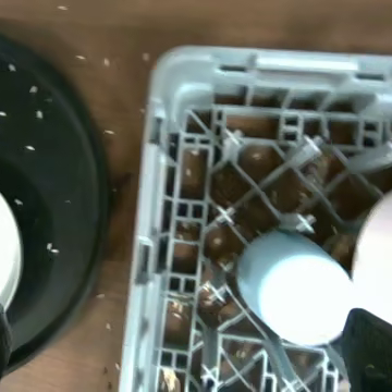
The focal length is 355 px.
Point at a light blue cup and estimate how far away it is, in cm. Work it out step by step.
Position in the image: (294, 289)
Opposite edges: (263, 324), (326, 253)
Apparent size = √((326 - 263)² + (324 - 253)²) = 95 px
Physical size ≈ 6.0 cm
Distance = focal length × physical size / apparent size = 355 × 6.0 / 95 = 22.4 cm
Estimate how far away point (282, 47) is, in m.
0.34
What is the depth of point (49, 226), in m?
0.35
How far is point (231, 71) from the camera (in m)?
0.26
